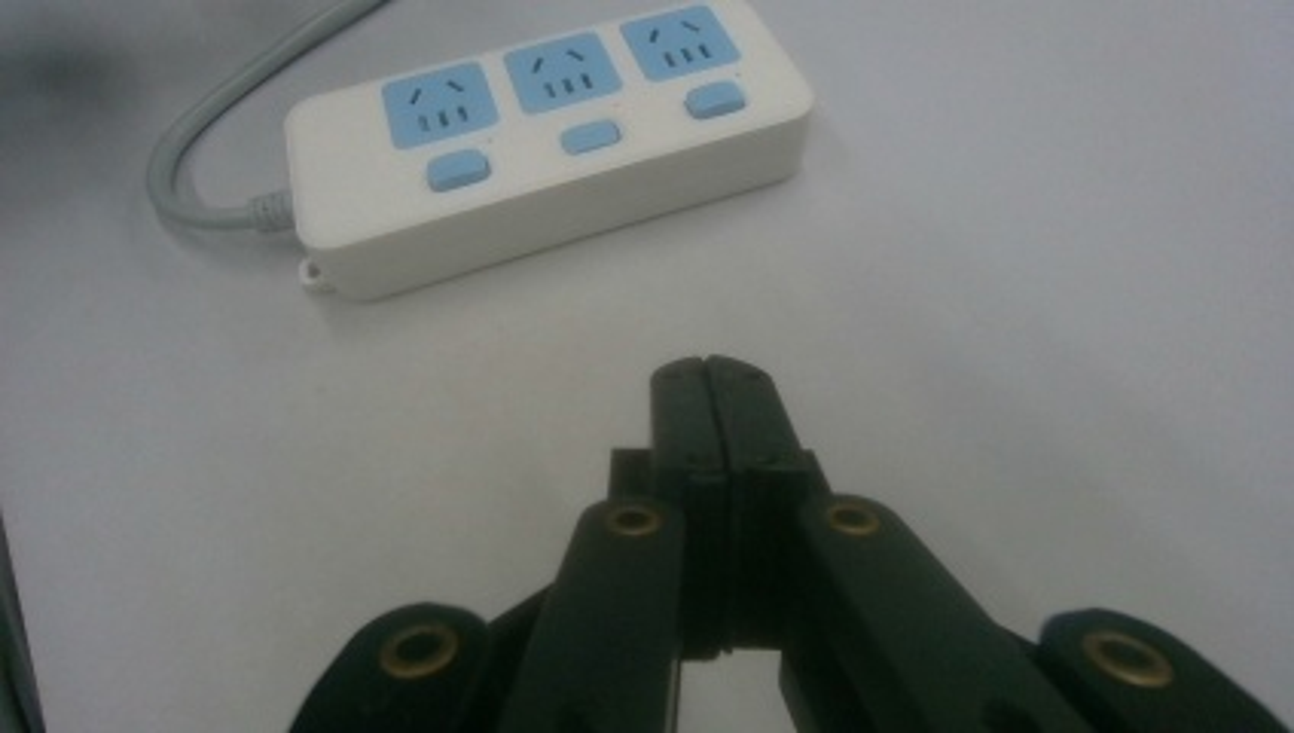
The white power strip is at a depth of twenty centimetres.
